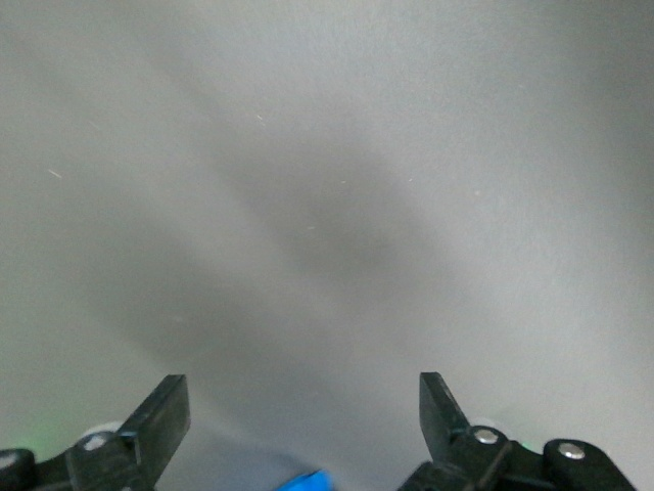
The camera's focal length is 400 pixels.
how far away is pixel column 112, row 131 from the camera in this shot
About 0.303 metres

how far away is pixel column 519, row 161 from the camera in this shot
About 0.301 metres

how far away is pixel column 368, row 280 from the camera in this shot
About 0.349 metres

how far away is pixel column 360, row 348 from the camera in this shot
About 0.381 metres

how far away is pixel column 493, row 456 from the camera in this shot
About 0.096 metres

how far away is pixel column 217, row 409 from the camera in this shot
About 0.424 metres

